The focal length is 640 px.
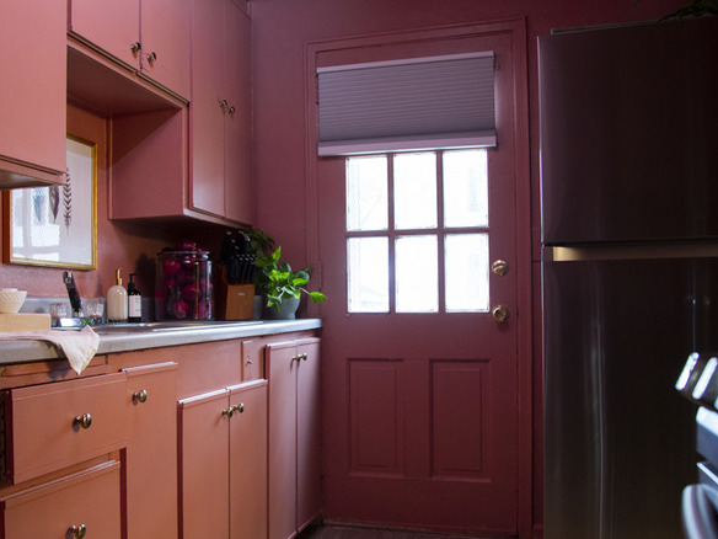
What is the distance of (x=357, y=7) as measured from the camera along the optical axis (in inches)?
117

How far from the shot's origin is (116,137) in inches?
95.3

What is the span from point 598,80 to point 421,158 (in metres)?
1.32

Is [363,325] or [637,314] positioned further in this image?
[363,325]

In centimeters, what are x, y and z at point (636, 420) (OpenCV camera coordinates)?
(66, 36, 158)

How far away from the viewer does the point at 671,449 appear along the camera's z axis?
1.57m

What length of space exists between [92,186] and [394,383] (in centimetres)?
150

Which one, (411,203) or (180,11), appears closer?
(180,11)

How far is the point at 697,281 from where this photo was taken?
1564mm

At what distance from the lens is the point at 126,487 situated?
1407 millimetres

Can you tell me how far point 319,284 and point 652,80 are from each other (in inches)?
67.2

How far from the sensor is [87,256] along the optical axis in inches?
88.3

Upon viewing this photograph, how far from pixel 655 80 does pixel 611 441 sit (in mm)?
876

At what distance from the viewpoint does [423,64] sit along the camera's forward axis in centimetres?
288

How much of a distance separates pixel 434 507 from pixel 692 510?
211 cm

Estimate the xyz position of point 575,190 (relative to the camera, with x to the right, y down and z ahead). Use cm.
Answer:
(53, -20, 162)

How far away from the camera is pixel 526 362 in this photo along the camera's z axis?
2.77 m

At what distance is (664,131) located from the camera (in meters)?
1.59

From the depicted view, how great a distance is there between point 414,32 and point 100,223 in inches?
63.3

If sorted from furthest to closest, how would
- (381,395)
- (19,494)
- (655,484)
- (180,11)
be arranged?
(381,395) → (180,11) → (655,484) → (19,494)

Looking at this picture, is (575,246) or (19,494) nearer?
(19,494)

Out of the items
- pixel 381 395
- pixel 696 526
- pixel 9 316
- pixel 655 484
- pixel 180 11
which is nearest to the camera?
pixel 696 526

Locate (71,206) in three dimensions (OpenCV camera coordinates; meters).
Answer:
(-0.99, -0.22, 2.17)
